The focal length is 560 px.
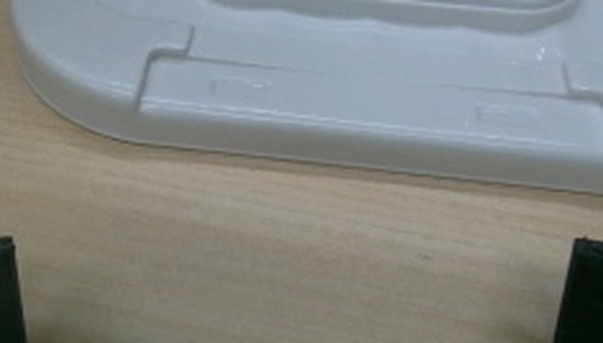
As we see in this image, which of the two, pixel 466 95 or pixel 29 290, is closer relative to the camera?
pixel 29 290

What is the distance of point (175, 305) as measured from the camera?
96mm

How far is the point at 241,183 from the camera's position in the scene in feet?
0.36

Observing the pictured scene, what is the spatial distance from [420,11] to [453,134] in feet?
0.12

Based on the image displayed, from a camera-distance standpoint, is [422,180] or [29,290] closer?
[29,290]

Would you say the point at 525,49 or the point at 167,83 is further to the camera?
the point at 525,49

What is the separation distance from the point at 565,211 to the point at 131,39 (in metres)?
0.09

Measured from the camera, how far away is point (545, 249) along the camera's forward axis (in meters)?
0.11

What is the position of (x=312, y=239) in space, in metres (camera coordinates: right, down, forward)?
(0.002, 0.013, 0.106)

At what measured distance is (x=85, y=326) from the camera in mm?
92

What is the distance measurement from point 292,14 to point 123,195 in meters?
0.06

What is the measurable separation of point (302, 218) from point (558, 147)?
0.05m

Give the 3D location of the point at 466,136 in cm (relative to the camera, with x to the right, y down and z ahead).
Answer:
(3.1, -0.6, 11.0)

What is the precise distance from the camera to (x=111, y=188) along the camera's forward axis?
10.8cm

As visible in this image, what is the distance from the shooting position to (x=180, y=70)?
11.3 centimetres

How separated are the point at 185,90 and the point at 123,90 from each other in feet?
0.04

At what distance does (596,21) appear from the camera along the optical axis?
13.6cm

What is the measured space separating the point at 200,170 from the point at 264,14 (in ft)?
0.14

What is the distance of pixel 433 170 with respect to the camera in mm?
114

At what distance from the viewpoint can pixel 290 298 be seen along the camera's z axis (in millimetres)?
99

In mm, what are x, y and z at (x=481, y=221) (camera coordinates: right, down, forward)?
(34, 10, 111)
